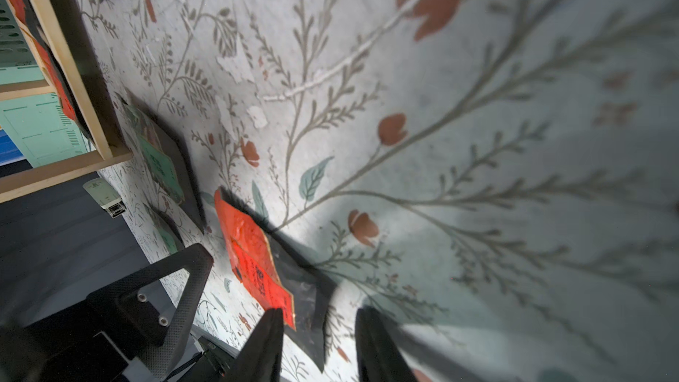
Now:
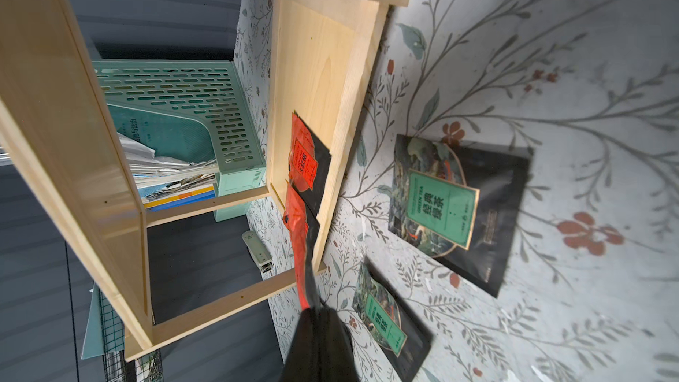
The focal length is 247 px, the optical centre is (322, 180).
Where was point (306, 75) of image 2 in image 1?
out of view
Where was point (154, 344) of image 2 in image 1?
out of view
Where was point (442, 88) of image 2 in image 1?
out of view
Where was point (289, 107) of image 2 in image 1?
out of view
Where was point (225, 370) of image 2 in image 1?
hidden
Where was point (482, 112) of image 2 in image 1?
out of view
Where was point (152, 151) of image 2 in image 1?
out of view
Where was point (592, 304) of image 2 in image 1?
out of view
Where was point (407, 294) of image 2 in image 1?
[156, 100]
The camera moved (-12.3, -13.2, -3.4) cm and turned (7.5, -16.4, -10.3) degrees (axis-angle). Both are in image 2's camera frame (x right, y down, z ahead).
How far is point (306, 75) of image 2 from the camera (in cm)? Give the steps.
Match in image 1: out of view, so can't triangulate
Estimated depth ≈ 25.0 cm
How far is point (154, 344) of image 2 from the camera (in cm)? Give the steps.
Match in image 1: out of view, so can't triangulate
Estimated depth ≈ 24.6 cm
